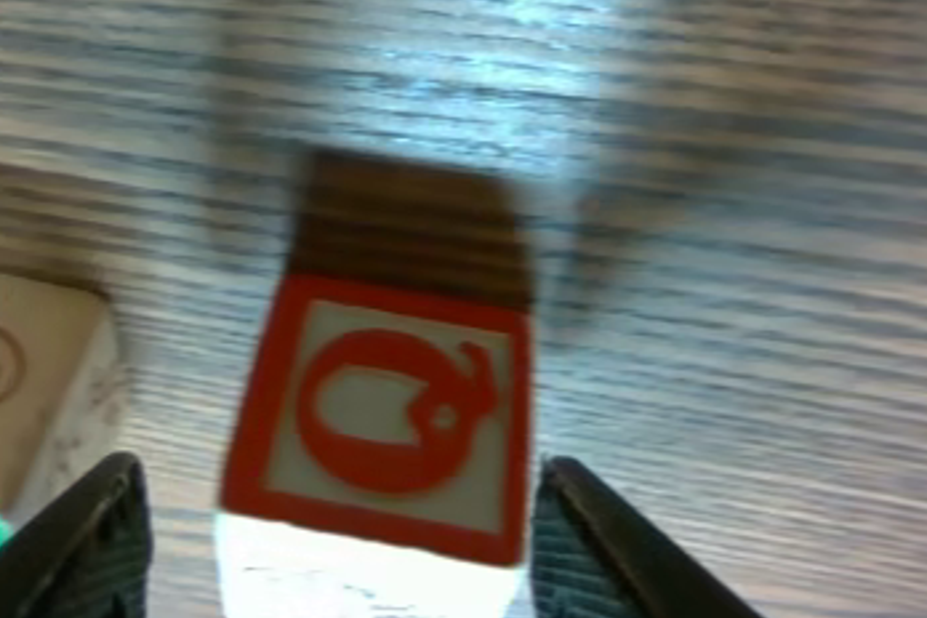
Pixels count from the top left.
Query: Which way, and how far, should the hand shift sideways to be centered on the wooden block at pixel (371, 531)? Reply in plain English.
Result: The side offset from the fingertips to the wooden block at pixel (371, 531) works out to 0.4 cm right.
